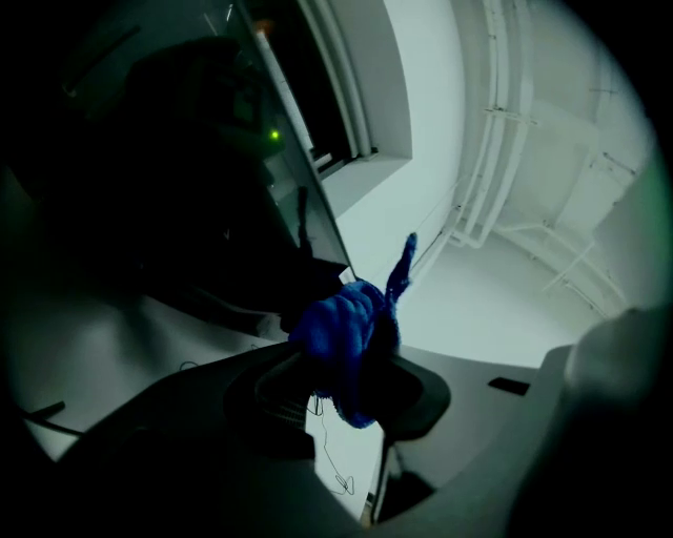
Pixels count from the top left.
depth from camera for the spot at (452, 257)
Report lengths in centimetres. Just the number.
163.4

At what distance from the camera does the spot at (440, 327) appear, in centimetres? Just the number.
132.3

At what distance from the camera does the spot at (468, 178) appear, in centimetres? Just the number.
112.0

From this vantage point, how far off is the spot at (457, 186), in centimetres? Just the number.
125.4

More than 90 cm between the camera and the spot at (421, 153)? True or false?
False.

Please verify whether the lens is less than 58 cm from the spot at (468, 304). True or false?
False.

